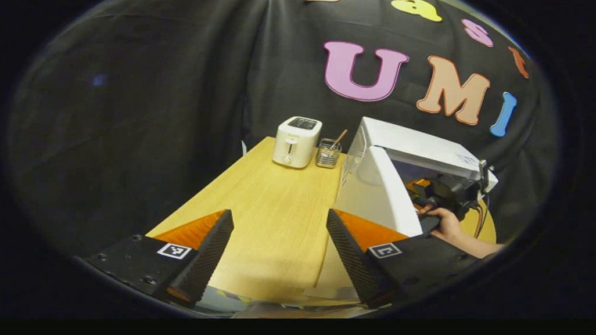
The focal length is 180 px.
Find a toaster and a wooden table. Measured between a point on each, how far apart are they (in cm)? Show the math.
Toaster: pixel (296, 141), depth ≈ 54.3 cm
Wooden table: pixel (263, 205), depth ≈ 42.2 cm
Offset across the image ≈ 19.5 cm
Depth offset = 54.3 − 42.2 = 12.1 cm
Straight-line distance = √(offset across the image² + depth offset²) = √(19.5² + 12.1²) = 22.9 cm
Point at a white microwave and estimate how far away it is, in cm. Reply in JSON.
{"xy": [408, 150], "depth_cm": 31.1}
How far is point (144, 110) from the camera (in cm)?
38.4
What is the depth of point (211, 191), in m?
0.426
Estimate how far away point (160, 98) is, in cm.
41.9
